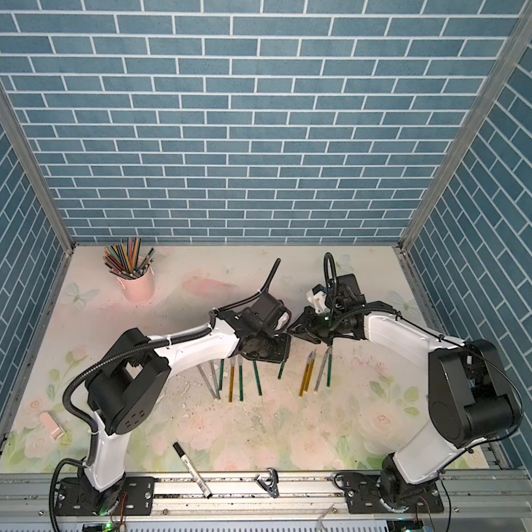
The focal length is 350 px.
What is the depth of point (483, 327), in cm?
91.2
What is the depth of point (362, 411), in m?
0.878
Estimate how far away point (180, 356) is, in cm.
54.0
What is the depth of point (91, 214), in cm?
117.6
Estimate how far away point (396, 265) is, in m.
1.199
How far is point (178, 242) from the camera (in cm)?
127.4
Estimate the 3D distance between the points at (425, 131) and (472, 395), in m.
0.765
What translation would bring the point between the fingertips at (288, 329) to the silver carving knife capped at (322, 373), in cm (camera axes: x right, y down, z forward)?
8.9, 11.6, 0.1
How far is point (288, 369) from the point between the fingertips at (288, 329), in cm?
11.0
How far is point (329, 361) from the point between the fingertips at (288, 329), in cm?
14.9
